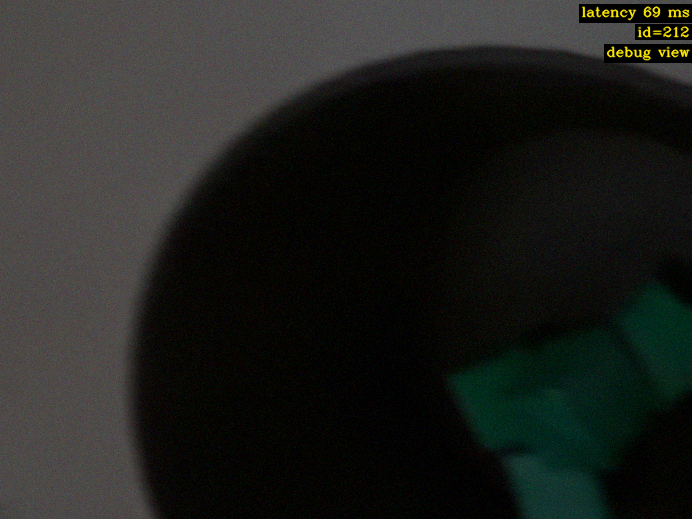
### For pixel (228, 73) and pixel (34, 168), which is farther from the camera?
pixel (34, 168)

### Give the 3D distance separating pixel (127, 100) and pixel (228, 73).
around 4.4 cm

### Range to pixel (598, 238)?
around 22.0 cm

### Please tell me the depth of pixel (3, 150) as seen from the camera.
around 31.1 cm

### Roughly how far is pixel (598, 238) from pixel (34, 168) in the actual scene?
around 21.1 cm

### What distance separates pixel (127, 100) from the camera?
around 28.4 cm

